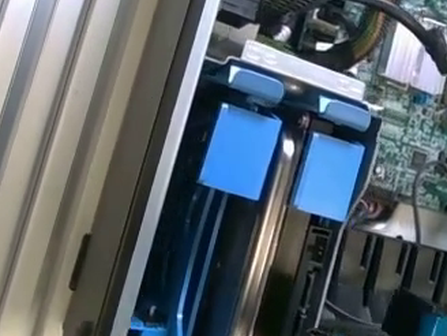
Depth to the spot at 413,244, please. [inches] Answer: 10.3
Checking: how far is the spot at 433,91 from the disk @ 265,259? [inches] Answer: 8.0
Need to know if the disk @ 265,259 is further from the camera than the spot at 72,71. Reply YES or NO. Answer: NO
